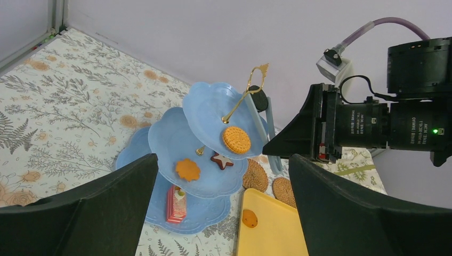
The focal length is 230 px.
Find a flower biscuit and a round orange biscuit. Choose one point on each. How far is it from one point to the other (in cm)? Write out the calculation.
Flower biscuit: at (188, 169), depth ~ 38.9 cm
Round orange biscuit: at (236, 140), depth ~ 35.1 cm
Difference in the image plane ~ 9.5 cm
Depth difference = 38.9 - 35.1 = 3.8 cm
Distance = sqrt(difference in the image plane**2 + depth difference**2) = sqrt(9.5**2 + 3.8**2) = 10.2 cm
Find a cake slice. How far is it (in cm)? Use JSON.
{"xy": [176, 202], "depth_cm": 42.3}
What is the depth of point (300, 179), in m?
0.127
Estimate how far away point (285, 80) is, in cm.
74.5
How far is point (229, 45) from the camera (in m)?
0.671
